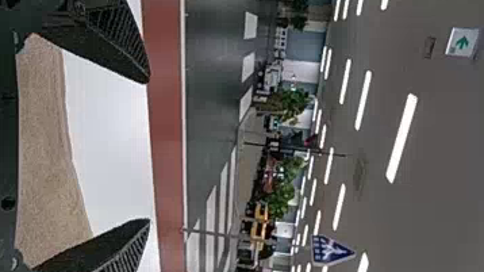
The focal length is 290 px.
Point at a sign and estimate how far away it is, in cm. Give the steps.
Pixel: (331, 253)
Opposite edges: (311, 251), (353, 251)
Apparent size = 353 - 311 = 42 px
Actual size ≈ 47.4 cm
Depth = focal length · actual size / apparent size = 290 · 47.4 / 42 = 327.3 cm
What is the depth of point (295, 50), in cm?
1369.5
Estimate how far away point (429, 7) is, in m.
3.692
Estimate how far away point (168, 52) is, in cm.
261.8
